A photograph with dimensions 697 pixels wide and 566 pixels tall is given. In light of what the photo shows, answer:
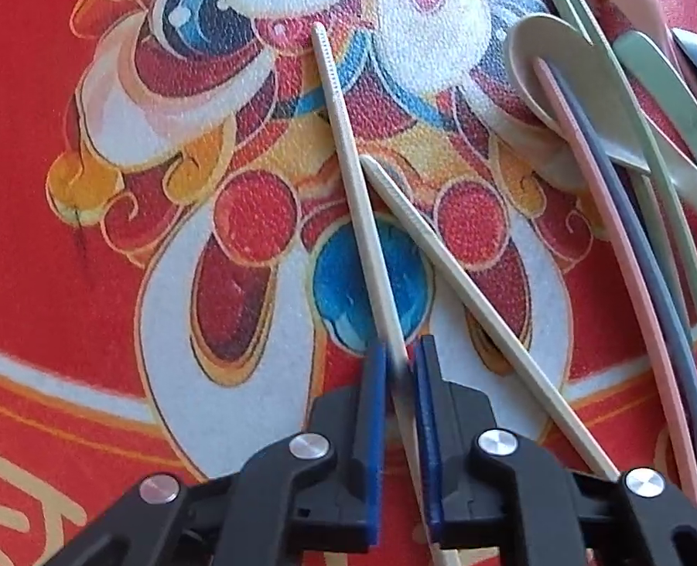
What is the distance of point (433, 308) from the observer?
5.43 inches

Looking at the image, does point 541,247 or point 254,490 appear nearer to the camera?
point 254,490

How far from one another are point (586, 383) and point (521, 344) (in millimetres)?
30

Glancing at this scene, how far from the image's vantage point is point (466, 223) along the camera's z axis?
0.469 ft

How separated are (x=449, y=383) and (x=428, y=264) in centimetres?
4.6

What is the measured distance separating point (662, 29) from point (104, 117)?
8.96 inches

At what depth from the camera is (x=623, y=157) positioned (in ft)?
0.476

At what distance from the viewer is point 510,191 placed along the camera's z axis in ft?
0.483

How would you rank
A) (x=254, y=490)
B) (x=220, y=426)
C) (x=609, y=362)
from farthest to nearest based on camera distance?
(x=609, y=362)
(x=220, y=426)
(x=254, y=490)

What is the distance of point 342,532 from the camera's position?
67 mm

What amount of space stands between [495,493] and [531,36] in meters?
0.138

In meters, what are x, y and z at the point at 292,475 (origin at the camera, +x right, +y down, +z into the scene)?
(-0.010, 0.032, 0.073)

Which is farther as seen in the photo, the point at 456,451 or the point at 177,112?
the point at 177,112

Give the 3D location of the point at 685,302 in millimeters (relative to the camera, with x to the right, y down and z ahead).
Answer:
(131, 11, 154)

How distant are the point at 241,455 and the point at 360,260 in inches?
2.55

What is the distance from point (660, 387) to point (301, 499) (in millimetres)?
136

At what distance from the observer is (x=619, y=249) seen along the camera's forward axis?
0.459 ft

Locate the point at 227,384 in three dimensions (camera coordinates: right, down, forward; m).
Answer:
(-0.033, 0.028, 0.126)

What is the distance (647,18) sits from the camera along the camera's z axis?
156 mm

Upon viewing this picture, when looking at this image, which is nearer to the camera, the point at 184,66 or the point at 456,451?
the point at 456,451

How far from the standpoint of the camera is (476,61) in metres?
0.152

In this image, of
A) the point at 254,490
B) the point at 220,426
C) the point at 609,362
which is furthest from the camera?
the point at 609,362

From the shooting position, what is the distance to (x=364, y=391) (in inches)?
3.92
